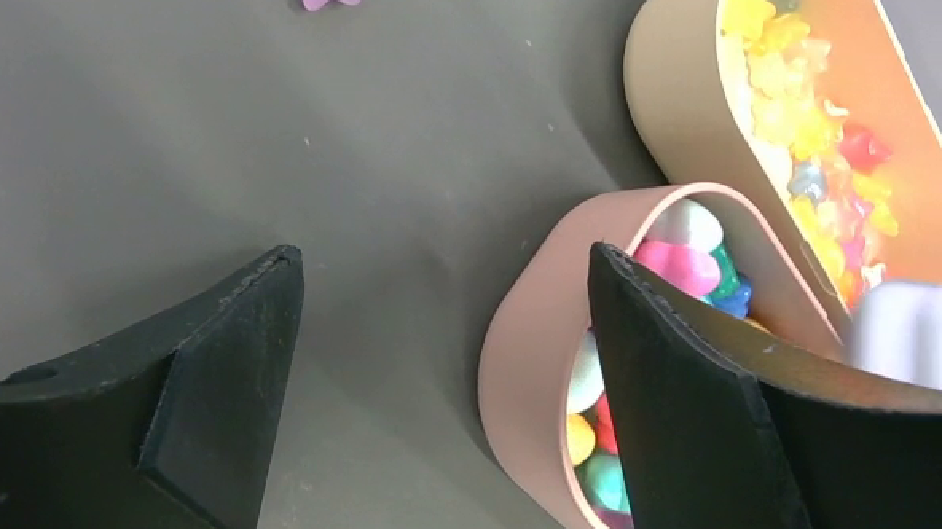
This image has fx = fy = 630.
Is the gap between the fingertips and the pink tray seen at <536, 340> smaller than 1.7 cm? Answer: No.
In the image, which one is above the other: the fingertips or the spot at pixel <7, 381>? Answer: The fingertips.
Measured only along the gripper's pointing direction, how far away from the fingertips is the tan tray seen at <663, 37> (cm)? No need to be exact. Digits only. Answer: 8
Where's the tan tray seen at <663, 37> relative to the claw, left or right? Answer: right
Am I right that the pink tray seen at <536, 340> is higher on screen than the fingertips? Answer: No.
